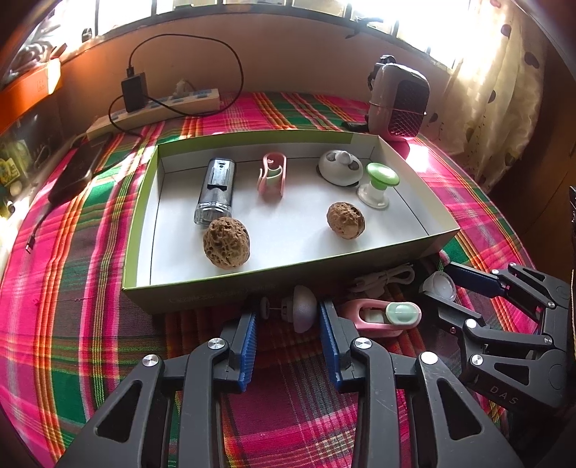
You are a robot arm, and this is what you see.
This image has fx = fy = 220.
Q: From where the camera stands, is the green-topped knob near (378, 184) or the dark cartridge-like case near (215, 191) closer?
A: dark cartridge-like case
Q: How far is it from the dark cartridge-like case near (215, 191) over to the power strip near (155, 111)? (in mm)
A: 270
Q: Estimate the camera's range to the power strip near (155, 111). (in mm)
A: 266
Q: the depth at the shallow cardboard box near (288, 281)? (in mm)
A: 119
Q: Point (440, 218) to the green-topped knob near (378, 184), how far? (in mm)
A: 67
Q: Checking: how far is point (392, 114) from my camera right now? (in mm)
A: 259
Q: how far away is the white round gadget near (340, 167) from the camera in this shot
(in mm)
A: 199
Q: depth from camera for the pink clip near (272, 175)
(in mm)
A: 186
